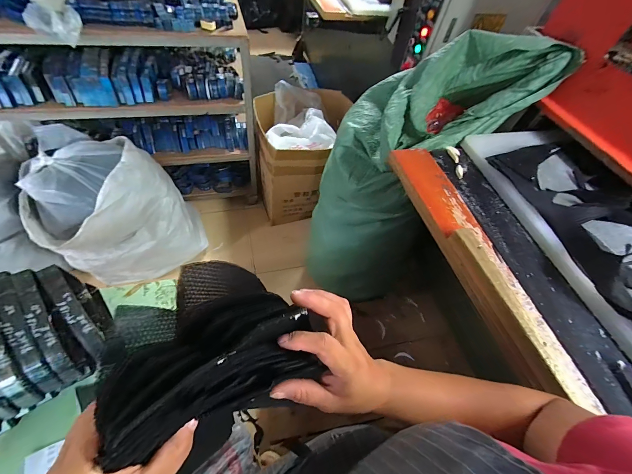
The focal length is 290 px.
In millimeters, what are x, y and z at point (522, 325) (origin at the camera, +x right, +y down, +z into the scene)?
(359, 153, 496)

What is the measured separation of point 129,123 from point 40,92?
326 mm

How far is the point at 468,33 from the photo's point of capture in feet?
2.535

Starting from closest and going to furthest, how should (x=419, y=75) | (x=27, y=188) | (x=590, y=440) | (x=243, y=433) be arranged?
(x=590, y=440)
(x=243, y=433)
(x=419, y=75)
(x=27, y=188)

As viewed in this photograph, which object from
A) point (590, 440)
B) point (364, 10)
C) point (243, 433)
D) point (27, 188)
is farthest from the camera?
point (364, 10)

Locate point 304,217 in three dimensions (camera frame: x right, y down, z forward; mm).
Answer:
(-76, -126, 1813)

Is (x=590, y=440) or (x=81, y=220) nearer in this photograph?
(x=590, y=440)

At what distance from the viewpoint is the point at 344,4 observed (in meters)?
1.359

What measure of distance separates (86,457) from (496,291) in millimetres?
604

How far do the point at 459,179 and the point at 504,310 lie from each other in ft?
1.287

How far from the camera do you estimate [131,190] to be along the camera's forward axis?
4.156ft

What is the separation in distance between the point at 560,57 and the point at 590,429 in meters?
0.850

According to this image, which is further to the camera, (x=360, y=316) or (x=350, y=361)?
(x=360, y=316)

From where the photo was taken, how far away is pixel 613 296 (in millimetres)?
551

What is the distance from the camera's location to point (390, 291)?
1.540m

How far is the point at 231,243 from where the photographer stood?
5.898 ft

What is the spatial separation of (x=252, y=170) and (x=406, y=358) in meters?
1.303

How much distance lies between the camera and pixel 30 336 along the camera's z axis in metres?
0.536

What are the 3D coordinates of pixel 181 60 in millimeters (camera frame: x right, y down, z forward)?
(-643, -847, 1367)

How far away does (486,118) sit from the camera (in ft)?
2.717

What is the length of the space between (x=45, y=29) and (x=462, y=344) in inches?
79.51

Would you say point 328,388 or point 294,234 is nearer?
point 328,388

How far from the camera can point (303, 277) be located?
1.510 m
